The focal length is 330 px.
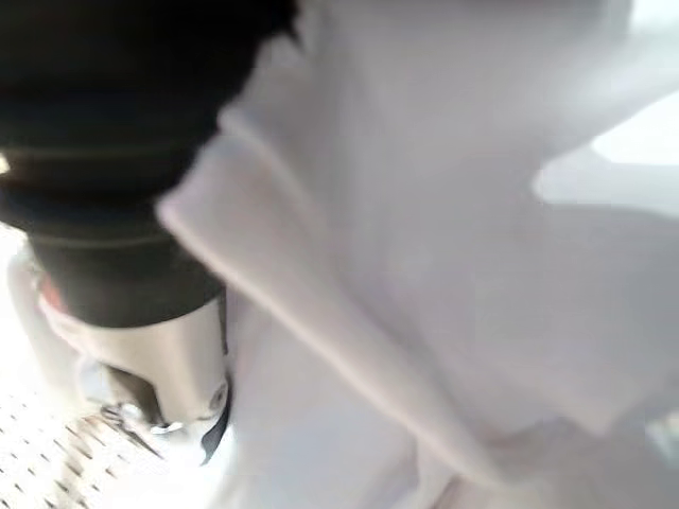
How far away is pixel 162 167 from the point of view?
0.336 feet

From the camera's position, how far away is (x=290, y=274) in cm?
11.6

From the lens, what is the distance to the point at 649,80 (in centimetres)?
11.9

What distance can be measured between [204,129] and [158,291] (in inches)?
2.29

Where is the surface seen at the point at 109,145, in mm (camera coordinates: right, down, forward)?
(-62, -36, 97)

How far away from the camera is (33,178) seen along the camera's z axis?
0.10 m

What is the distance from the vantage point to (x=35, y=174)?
0.331ft

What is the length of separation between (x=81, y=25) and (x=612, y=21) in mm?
167

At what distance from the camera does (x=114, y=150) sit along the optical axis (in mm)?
97

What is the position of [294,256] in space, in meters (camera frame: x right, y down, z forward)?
(-0.010, -0.005, 0.116)

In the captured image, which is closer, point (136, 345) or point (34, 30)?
point (34, 30)

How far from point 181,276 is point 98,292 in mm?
28

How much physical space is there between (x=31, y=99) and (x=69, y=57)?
1.6 centimetres

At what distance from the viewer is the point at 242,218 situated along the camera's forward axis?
109mm

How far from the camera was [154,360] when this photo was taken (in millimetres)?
129

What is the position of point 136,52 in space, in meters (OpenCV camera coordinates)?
(-0.052, -0.061, 0.094)

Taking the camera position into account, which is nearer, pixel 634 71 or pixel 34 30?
pixel 34 30

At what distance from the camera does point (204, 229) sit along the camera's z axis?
0.11 meters

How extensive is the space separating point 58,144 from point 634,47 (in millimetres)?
193

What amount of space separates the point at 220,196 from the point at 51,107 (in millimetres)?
51
